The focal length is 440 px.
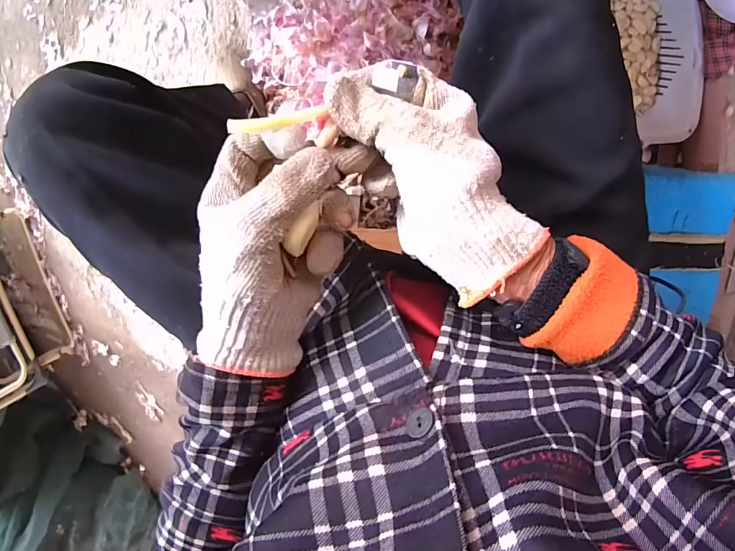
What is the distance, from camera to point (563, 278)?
21.5cm

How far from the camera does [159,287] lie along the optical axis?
302mm

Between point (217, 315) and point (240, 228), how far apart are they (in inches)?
1.94

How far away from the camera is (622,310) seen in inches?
8.19

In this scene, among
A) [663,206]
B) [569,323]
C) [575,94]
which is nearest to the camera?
[569,323]

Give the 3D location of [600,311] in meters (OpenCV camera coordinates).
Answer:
(0.122, 0.020, 0.209)

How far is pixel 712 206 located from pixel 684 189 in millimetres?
56

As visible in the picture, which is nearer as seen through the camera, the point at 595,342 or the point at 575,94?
the point at 595,342

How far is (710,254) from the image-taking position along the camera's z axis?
1.491ft

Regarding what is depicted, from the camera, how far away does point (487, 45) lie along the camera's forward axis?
264 millimetres

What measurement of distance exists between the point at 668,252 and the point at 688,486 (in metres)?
0.44

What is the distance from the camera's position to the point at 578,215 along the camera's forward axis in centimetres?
27.9

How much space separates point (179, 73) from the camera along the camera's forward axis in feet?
2.05

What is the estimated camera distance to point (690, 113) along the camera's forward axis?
495 mm

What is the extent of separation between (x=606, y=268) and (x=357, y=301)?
15.0 centimetres

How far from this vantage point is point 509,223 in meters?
0.21

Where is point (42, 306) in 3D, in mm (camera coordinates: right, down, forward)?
(-1012, 117, 1111)

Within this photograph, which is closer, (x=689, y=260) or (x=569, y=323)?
(x=569, y=323)

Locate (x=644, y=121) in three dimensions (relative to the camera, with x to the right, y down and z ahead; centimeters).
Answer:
(43.8, -23.2, 56.6)

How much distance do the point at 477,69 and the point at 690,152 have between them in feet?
1.66

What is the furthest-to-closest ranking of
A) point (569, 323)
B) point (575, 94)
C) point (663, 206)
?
point (663, 206) > point (575, 94) > point (569, 323)

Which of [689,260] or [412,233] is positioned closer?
[412,233]

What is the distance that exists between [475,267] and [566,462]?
10.5cm
